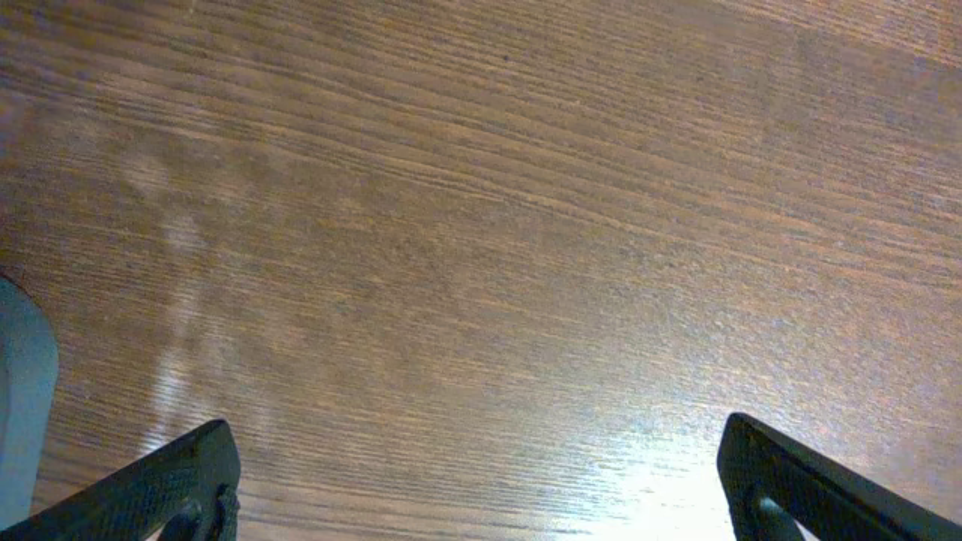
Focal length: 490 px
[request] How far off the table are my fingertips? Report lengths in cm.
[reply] Approx. 12.4 cm
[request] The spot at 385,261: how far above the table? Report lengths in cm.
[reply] Approx. 0.0 cm
